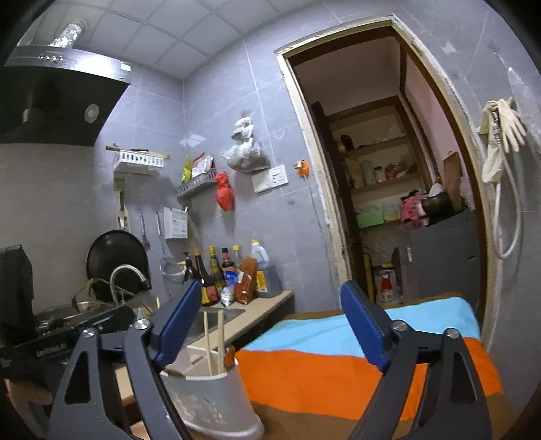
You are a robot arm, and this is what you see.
> Okay, the surface at 155,332 versus the surface at 412,192: which one's closer to the camera?
surface at 155,332
> In this picture, how far from the camera is the surface at 210,272? Measure in centimetres. Leave out the unit.
101.8
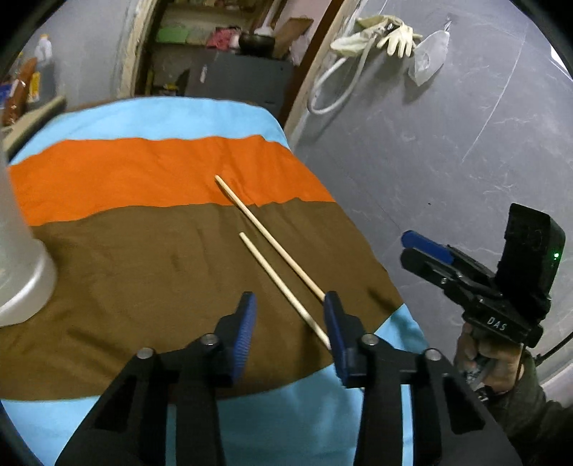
> Okay, the surface at 193,136 versus the surface at 449,154: which one's closer to the camera?
surface at 193,136
> In this picture, how far from the camera is the surface at 179,311? Measure in centimetres. Leave out the unit.
12.2
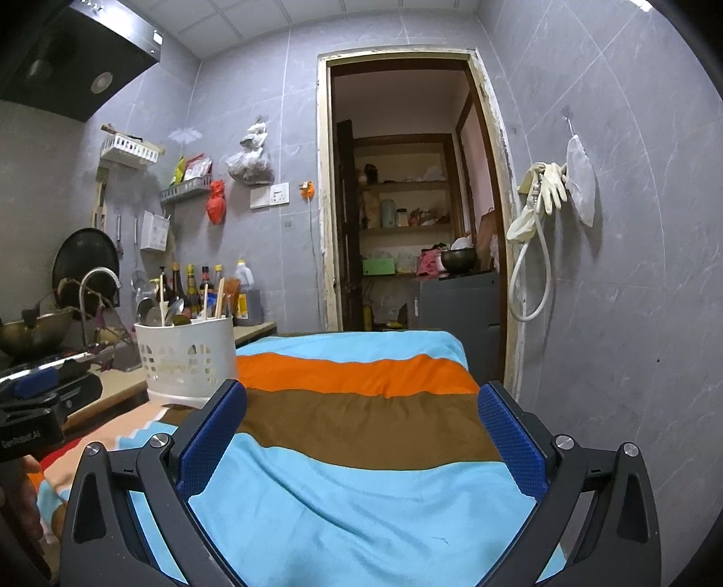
> Okay, the surface at 406,321 versus the surface at 200,254: which one's closer to the camera?
surface at 200,254
> In this picture, how far from the camera is the surface at 503,427? Measure in centimetres. Leave out the unit.
8.4
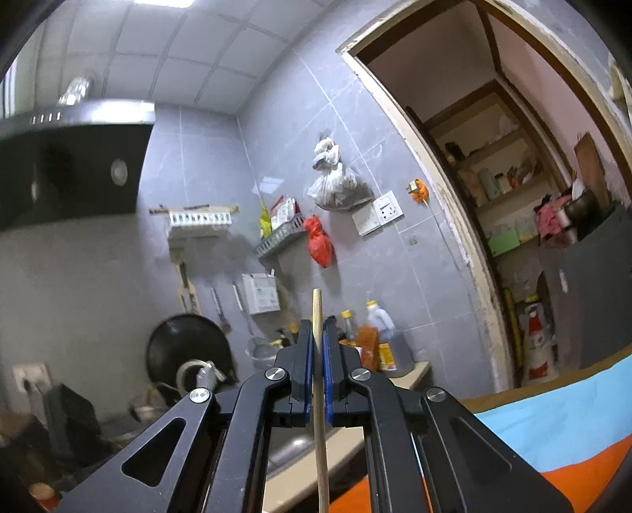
> Okay, the surface at 315,211 versus the surface at 447,160: which one's closer to the camera?
surface at 315,211
> In this picture, how far from the camera is the surface at 318,83? Measure in centimetres. Leave out the unit.
85.1
